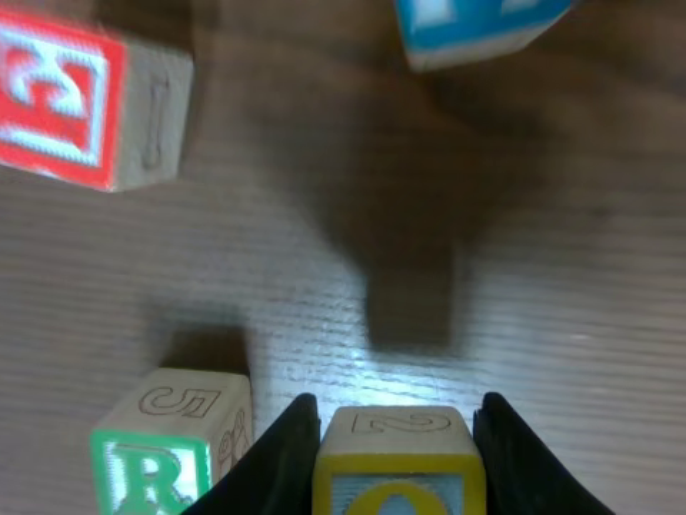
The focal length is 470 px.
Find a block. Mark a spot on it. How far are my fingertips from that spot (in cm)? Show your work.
Where the fingertips would meet: pixel (386, 423), depth ~ 9.5 cm
Block: pixel (83, 90), depth ~ 8.9 cm
Forward = object depth - fingertip depth = 8.9 - 9.5 = -0.6 cm
Right of the fingertips ~ -5.8 cm
Down from the fingertips ~ -6.6 cm
Straight-line distance = sqrt(forward**2 + right**2 + down**2) = sqrt((-0.6)**2 + (-5.8)**2 + (-6.6)**2) = 8.8 cm
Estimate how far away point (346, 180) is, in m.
0.121
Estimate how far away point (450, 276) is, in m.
0.127
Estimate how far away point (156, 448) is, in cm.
11.1
